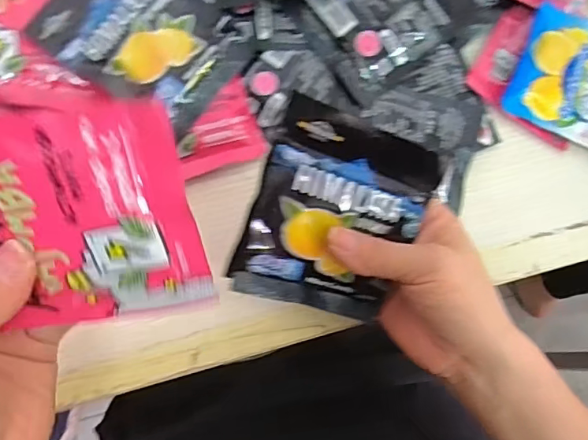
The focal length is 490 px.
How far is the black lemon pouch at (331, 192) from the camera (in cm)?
26.5
